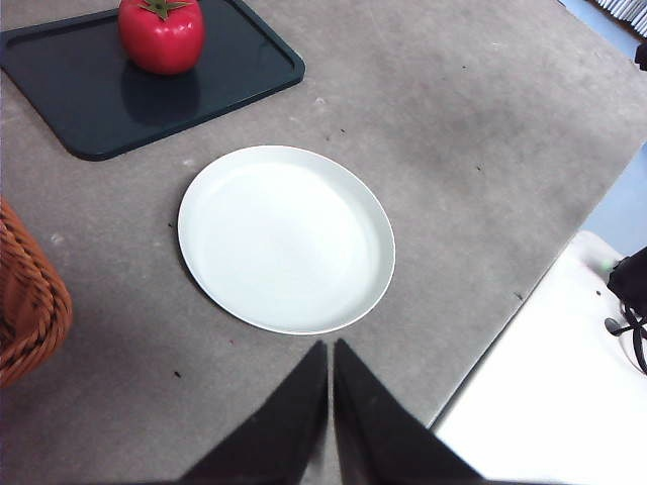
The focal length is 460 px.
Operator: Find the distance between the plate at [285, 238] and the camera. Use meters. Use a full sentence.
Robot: The camera is separated from the plate at [285, 238] by 0.402 meters.
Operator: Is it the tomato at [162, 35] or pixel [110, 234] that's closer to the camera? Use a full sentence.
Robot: In this photo, of the tomato at [162, 35] and pixel [110, 234], the one closer to the camera is pixel [110, 234].
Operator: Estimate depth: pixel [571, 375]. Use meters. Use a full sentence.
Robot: From the lens, pixel [571, 375] is about 0.425 meters away.
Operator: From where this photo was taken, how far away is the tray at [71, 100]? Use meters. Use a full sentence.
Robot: The tray at [71, 100] lies at roughly 0.406 meters from the camera.
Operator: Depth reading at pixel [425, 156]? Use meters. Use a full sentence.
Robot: The range from the camera to pixel [425, 156] is 0.522 meters.
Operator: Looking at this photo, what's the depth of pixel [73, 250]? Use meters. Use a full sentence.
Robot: Relative to the camera, pixel [73, 250] sits at a depth of 0.343 meters.
